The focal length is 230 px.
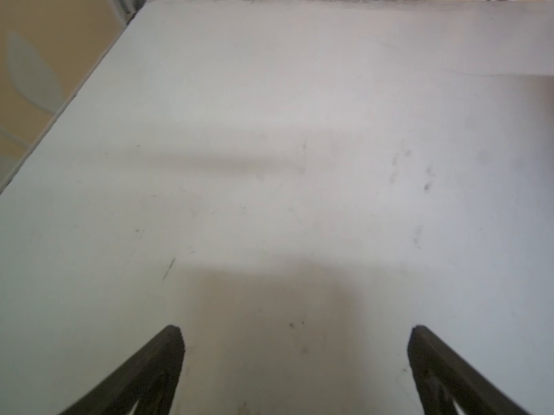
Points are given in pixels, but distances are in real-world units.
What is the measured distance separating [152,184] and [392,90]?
0.733 feet

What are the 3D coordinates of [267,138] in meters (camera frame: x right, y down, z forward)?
(-0.007, -0.055, 0.197)

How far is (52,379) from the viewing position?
13.1 cm

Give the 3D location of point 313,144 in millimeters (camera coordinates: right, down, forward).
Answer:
(30, -48, 188)

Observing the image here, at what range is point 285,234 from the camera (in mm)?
155

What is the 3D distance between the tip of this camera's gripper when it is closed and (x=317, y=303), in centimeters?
4.1

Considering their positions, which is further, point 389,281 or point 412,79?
point 412,79

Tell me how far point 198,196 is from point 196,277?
2.24 inches

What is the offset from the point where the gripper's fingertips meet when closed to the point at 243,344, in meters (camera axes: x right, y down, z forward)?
(-0.026, 0.020, 0.033)

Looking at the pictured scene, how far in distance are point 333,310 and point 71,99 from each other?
0.332 metres

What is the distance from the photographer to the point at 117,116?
235 millimetres

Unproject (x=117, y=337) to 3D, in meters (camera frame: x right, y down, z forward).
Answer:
(-0.089, 0.069, 0.139)

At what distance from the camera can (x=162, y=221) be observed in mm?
171

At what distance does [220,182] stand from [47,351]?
0.131m

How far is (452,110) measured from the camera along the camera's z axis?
19.1 cm

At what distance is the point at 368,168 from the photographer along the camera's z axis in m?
0.171

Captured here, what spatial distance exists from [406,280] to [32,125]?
0.367m

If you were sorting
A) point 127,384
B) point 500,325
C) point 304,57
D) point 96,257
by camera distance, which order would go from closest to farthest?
point 127,384 < point 500,325 < point 96,257 < point 304,57

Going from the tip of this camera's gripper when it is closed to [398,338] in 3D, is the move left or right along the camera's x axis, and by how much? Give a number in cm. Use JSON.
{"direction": "right", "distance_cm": 5.8}

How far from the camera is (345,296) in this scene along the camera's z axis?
13.3 cm

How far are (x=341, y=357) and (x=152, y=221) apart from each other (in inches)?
5.80

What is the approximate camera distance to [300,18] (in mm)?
291

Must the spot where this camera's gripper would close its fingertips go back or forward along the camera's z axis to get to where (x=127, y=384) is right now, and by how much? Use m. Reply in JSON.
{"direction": "back", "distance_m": 0.026}

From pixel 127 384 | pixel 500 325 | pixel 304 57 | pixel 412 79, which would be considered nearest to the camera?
pixel 127 384

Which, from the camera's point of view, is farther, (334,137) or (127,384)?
(334,137)

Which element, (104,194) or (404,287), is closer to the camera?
(404,287)

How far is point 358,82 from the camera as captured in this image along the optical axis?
220mm
